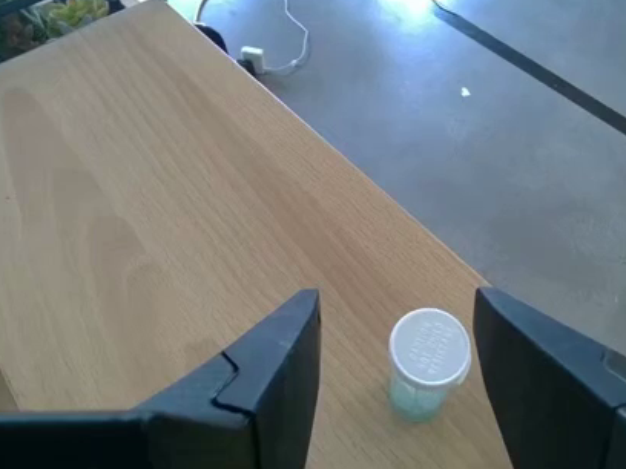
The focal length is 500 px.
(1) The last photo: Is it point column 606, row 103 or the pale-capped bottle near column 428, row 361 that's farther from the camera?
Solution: point column 606, row 103
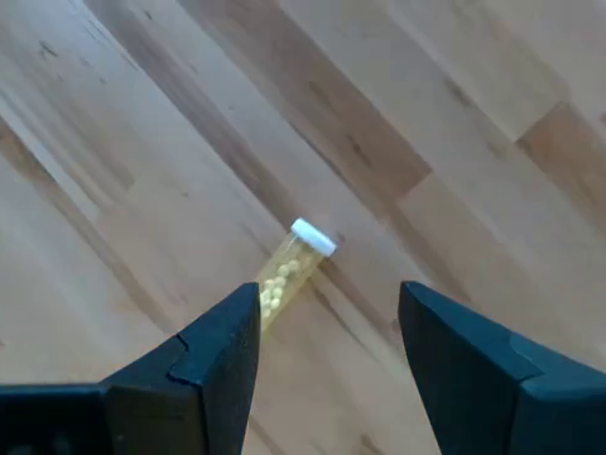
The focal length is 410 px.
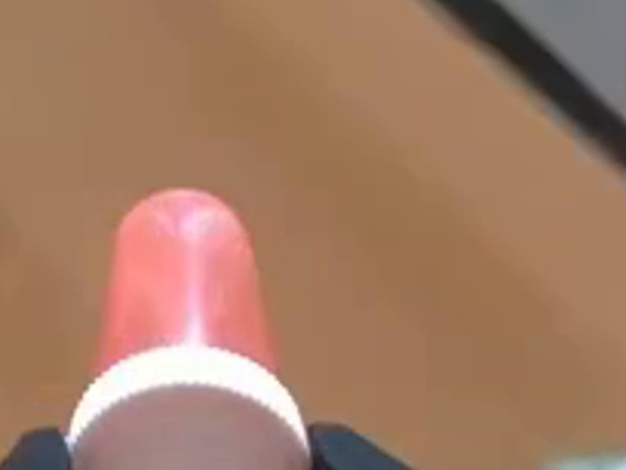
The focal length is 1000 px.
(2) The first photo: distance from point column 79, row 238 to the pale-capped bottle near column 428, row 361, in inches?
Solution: 7.8 in
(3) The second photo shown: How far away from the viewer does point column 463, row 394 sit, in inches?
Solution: 2.9 in
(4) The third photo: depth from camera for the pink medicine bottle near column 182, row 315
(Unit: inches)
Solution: 4.4 in
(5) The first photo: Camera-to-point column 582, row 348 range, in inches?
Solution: 2.9 in
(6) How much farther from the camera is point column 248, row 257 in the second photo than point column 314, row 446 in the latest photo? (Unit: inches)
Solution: 5.5 in
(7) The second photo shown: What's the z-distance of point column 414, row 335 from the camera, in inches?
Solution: 3.8 in
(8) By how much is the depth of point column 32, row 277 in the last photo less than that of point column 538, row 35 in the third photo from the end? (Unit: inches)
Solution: 62.6 in
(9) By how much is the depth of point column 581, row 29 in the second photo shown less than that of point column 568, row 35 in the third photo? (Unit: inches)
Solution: 43.3 in
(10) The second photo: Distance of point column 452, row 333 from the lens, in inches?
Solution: 3.0 in
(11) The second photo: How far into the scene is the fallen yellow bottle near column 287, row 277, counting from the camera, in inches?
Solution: 9.5 in
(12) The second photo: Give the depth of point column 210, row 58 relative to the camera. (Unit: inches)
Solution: 9.7 in
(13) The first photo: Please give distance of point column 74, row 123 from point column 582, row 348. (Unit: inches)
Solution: 12.4 in
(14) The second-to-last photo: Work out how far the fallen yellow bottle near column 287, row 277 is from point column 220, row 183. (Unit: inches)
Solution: 2.7 in
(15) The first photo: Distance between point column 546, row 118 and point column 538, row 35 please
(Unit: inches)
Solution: 18.0 in
